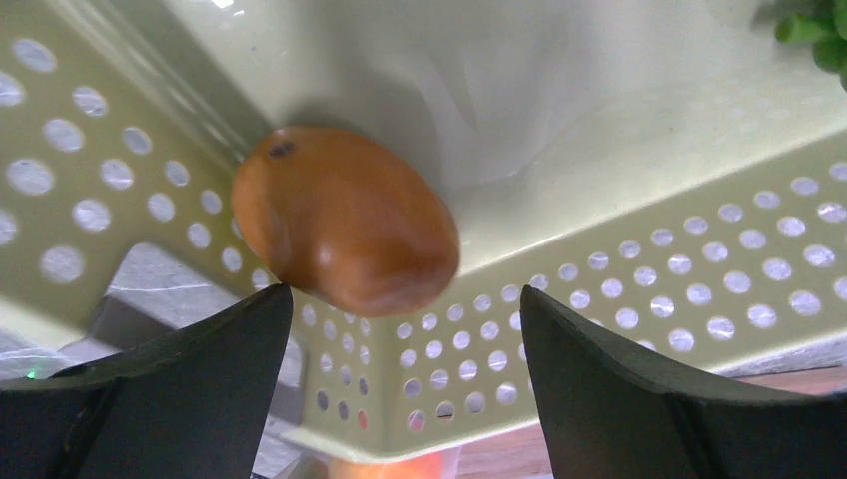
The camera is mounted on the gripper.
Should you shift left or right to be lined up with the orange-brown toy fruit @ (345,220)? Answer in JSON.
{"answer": "left"}

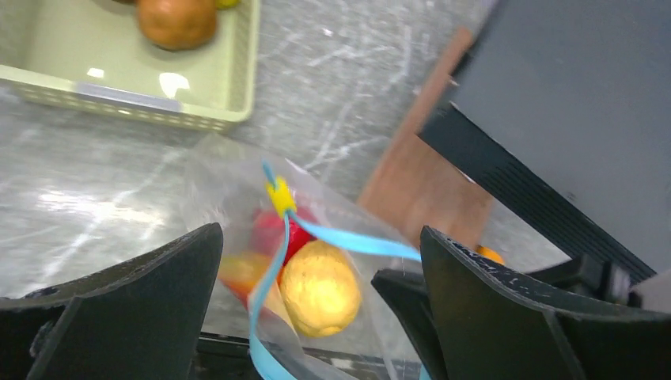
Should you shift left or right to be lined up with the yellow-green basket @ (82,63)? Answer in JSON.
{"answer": "left"}

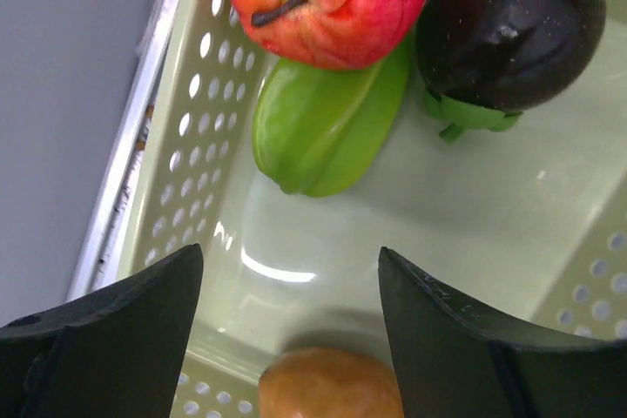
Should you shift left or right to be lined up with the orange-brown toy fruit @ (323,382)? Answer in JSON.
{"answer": "right"}

